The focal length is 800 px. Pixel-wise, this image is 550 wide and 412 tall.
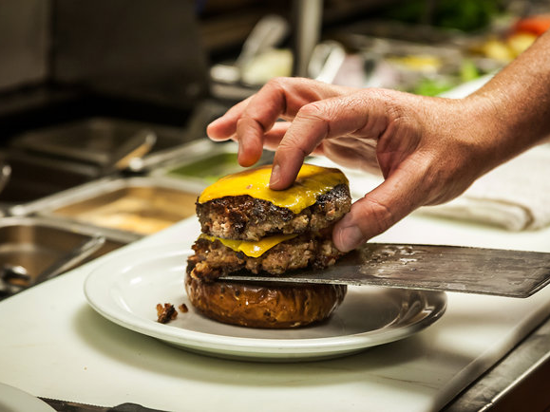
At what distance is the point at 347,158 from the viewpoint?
168cm

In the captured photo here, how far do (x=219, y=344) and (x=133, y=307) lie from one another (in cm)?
28

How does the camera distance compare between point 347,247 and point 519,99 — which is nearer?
point 347,247

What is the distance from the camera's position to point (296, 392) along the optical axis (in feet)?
3.78

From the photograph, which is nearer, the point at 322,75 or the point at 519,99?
the point at 519,99

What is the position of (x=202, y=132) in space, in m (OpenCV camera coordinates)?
(-0.28, -0.29, 3.16)

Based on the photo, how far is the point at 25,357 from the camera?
1232mm

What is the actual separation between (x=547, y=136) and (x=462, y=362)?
643mm

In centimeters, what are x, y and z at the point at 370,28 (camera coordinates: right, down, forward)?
(66, -122, 553)

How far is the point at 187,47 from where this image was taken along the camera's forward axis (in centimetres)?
390

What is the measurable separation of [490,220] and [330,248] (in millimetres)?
740

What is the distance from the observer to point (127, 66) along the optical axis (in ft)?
12.2

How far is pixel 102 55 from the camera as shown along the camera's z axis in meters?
3.59

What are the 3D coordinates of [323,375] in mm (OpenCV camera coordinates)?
(73, 255, 1209)

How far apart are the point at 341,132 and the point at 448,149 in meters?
0.25

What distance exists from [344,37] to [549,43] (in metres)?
3.56

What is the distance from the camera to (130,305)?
1380 millimetres

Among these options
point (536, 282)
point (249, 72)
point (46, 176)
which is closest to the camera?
point (536, 282)

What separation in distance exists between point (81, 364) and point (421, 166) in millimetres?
658

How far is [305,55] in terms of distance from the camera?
341 centimetres

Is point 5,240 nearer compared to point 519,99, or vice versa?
point 519,99

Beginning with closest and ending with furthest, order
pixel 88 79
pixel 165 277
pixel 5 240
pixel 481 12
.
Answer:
pixel 165 277, pixel 5 240, pixel 88 79, pixel 481 12

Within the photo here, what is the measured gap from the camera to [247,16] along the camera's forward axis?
556 centimetres
